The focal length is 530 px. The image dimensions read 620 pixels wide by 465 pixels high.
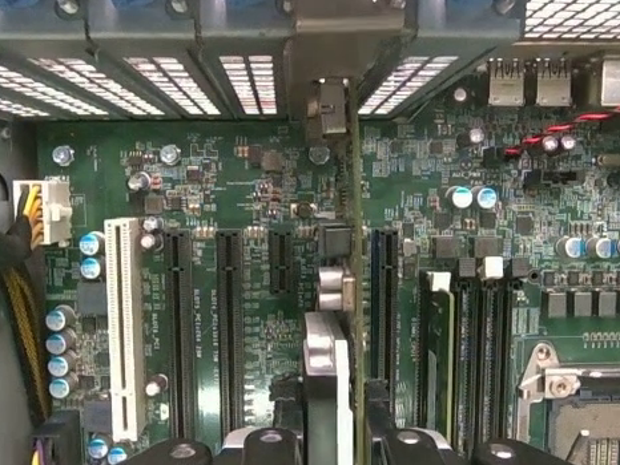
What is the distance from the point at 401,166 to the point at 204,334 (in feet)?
0.340

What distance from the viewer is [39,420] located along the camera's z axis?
0.204m

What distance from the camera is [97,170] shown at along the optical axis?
20.4 centimetres

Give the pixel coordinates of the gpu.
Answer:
(329, 371)

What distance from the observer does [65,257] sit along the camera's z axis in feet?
0.674

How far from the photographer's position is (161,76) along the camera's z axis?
0.128 metres

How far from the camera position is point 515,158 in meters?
0.202

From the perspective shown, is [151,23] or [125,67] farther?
[125,67]

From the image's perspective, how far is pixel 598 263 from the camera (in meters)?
0.215

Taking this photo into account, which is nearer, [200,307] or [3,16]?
[3,16]

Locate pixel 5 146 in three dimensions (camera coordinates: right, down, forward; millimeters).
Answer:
(-113, -32, 193)

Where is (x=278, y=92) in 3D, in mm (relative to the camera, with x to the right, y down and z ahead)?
(-9, -41, 153)

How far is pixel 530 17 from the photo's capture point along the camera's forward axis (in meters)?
0.152

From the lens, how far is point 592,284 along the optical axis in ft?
0.706

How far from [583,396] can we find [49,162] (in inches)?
9.32

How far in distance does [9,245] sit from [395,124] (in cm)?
14.3

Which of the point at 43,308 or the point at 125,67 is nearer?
the point at 125,67

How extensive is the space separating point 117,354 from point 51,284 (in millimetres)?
40
